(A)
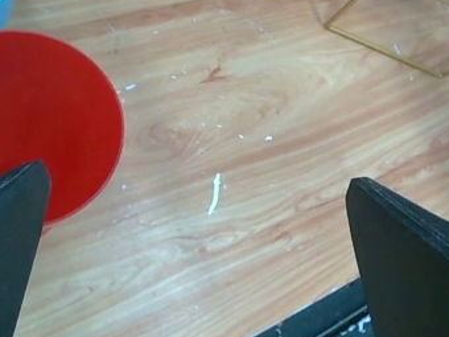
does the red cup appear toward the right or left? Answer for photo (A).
left
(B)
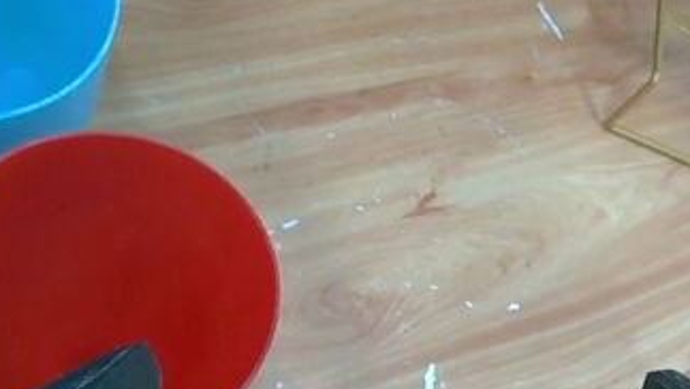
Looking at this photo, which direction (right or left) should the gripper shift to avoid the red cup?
right
